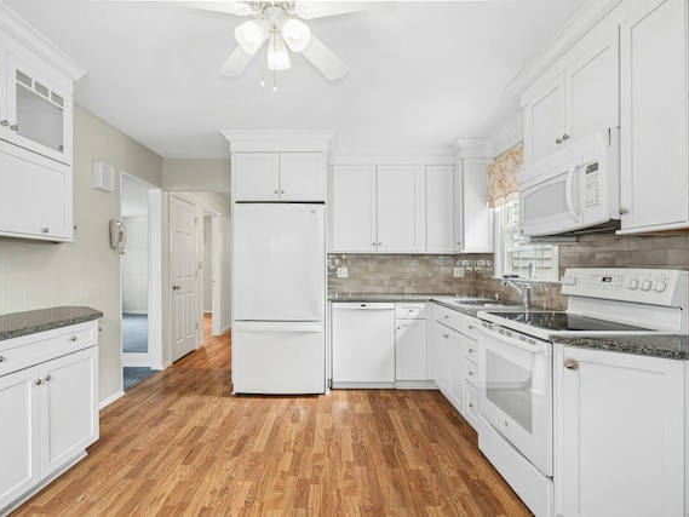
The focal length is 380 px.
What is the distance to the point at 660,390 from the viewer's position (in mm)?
1383

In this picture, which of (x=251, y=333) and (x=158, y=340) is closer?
(x=251, y=333)

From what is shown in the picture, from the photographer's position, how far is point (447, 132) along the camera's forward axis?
3488mm

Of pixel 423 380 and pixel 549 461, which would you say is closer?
pixel 549 461

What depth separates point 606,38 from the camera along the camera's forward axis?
178cm

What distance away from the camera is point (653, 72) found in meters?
1.54

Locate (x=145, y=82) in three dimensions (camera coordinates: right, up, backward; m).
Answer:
(-1.34, 1.18, -2.53)

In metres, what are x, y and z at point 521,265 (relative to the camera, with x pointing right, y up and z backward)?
(1.55, -0.06, -3.33)

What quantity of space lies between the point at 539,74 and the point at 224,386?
3666 millimetres

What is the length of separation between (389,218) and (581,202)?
2205mm

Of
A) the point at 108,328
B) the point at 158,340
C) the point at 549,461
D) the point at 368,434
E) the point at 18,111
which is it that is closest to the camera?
the point at 549,461

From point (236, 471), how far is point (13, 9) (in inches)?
106

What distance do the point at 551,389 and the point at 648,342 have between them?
42cm

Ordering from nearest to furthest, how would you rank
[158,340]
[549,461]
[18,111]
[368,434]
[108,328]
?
[549,461], [18,111], [368,434], [108,328], [158,340]

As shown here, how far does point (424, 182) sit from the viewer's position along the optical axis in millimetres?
3948

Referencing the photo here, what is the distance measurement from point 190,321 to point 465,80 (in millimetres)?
4349

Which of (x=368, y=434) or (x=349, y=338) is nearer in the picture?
(x=368, y=434)

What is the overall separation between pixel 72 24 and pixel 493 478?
11.0 ft

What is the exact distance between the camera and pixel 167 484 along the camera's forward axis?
2.10 meters

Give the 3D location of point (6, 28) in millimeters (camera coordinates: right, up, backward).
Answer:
(-1715, 1168, -1898)

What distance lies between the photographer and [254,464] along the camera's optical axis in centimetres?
231

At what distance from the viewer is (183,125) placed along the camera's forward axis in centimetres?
329

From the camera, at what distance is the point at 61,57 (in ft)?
7.25
